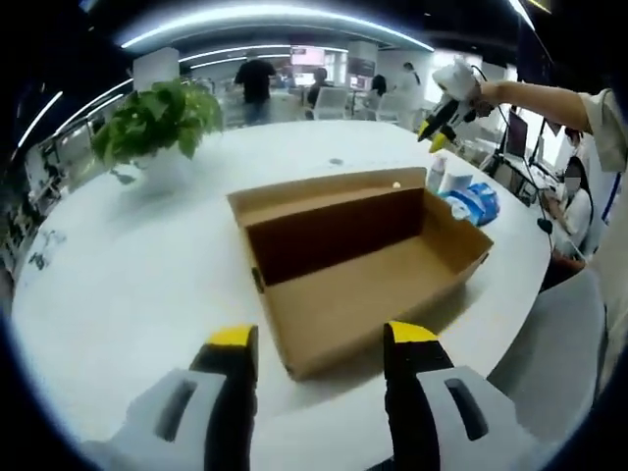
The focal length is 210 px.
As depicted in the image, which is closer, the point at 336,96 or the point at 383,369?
the point at 383,369

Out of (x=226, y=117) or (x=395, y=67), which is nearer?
(x=226, y=117)

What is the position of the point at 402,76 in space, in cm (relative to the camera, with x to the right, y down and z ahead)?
(150.2, -292.5, 279.6)

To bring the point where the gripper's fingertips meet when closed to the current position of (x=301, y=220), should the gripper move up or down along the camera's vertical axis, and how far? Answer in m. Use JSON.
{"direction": "up", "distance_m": 0.067}

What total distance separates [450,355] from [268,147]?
2.392ft

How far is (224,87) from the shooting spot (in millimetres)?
3580

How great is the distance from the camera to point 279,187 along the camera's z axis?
37.1 cm

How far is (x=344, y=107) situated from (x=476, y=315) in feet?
9.854

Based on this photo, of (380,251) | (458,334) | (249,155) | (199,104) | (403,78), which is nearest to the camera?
(458,334)

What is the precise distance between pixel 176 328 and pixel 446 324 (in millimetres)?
356

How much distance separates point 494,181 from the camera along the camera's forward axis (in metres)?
0.652

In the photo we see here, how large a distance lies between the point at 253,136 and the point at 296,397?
2.836 ft

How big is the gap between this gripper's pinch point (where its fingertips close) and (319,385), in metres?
0.116

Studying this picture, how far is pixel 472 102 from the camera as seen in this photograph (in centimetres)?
24.2

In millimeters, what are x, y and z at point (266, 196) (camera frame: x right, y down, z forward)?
(-100, -68, 364)

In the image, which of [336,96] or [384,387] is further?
[336,96]

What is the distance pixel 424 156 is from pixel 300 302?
2.437ft

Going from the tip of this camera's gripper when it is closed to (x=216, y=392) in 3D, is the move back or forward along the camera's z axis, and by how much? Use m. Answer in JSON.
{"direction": "back", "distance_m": 0.074}

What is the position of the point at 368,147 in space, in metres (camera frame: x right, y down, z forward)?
(0.171, -0.315, 0.699)

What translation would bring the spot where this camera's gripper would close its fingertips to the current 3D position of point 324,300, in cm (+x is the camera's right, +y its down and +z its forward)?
(0.6, 3.3, 12.6)

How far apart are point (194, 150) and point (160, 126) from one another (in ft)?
0.346

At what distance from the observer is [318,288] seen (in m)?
0.263

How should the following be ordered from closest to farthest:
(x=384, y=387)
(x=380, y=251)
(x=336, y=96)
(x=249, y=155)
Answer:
1. (x=384, y=387)
2. (x=380, y=251)
3. (x=249, y=155)
4. (x=336, y=96)

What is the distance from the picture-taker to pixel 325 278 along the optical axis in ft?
0.905

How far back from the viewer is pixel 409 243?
334 millimetres

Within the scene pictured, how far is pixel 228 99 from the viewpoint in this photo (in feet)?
7.439

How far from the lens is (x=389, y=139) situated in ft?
2.699
